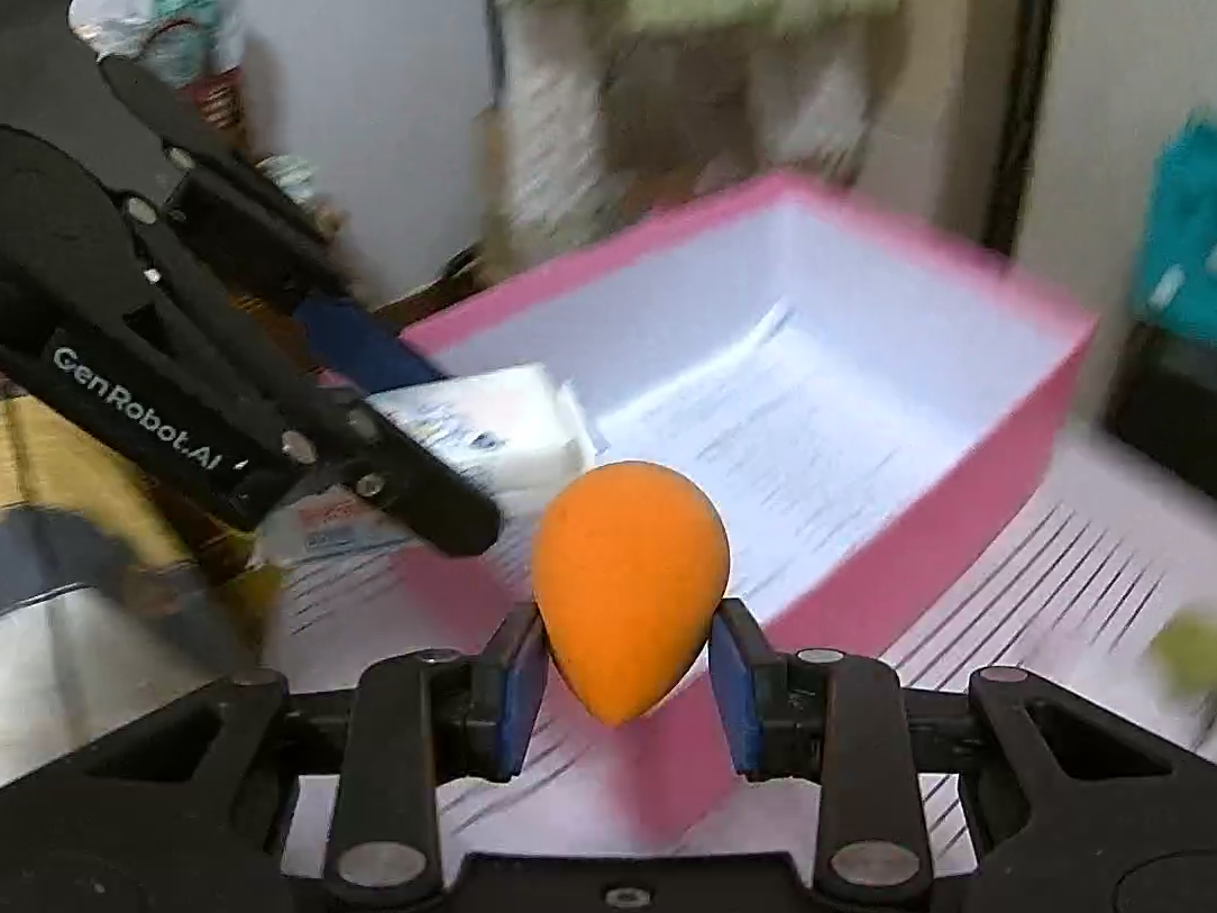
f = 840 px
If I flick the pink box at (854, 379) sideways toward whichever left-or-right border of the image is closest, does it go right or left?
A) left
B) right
B) right
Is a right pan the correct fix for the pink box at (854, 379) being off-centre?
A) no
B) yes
B) yes
